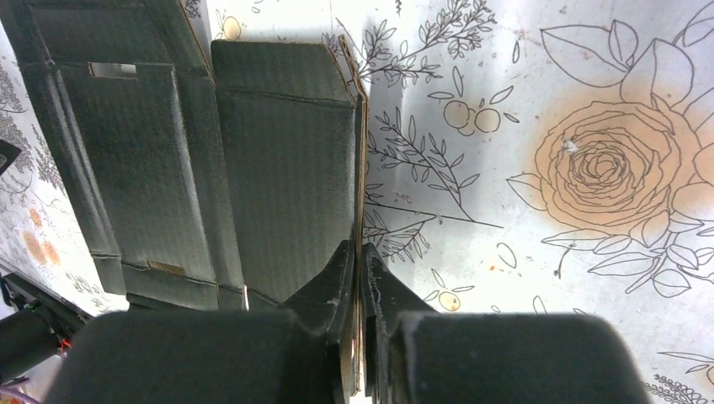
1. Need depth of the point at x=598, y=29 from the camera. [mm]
~98 millimeters.
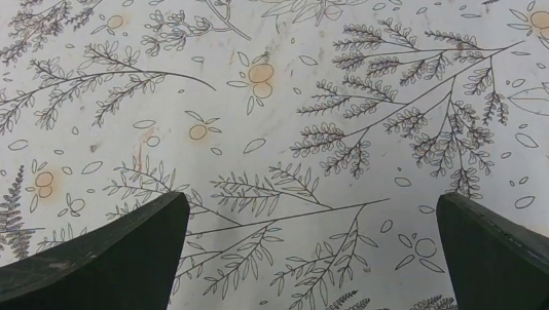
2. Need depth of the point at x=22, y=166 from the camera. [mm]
~230 millimeters.
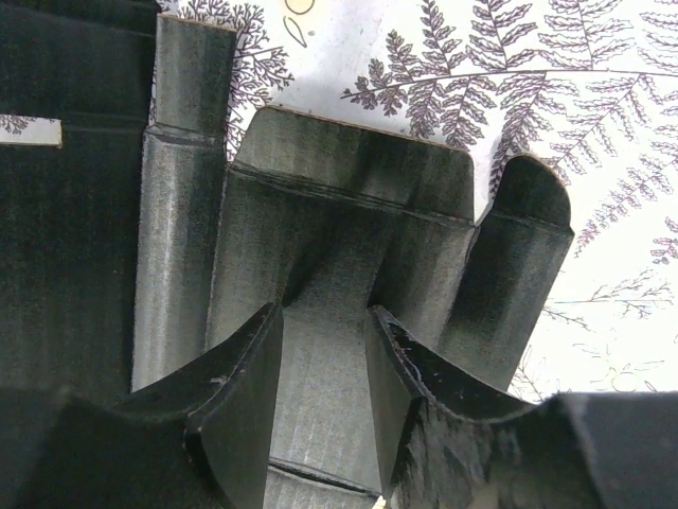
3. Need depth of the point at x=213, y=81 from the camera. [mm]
~136 millimeters.
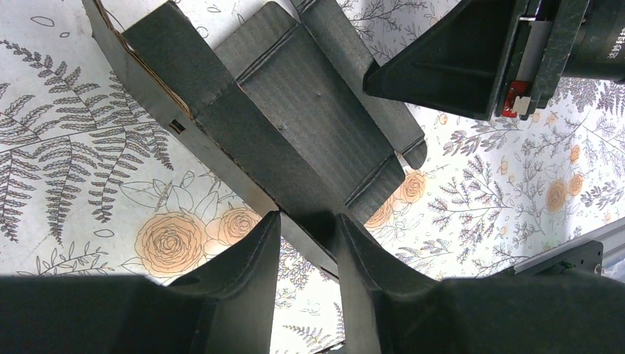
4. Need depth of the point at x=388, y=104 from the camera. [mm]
~231 millimeters.
